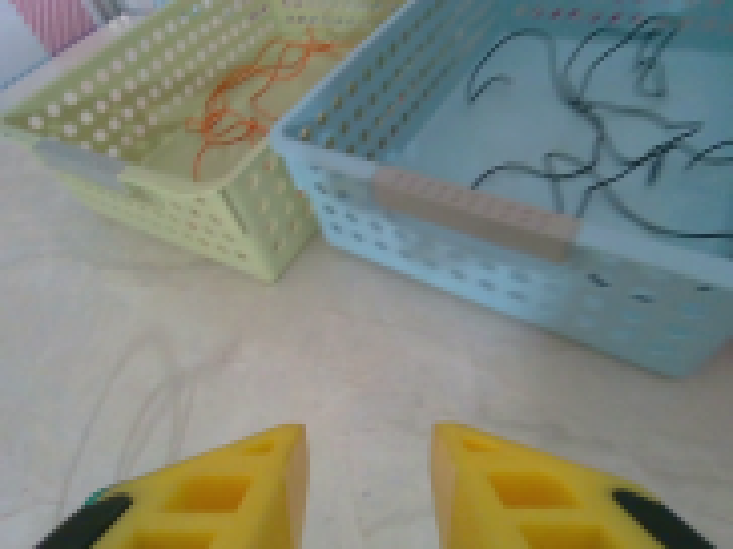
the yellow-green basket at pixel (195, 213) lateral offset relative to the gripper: 90 millimetres left.
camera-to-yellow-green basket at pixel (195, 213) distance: 237 millimetres.
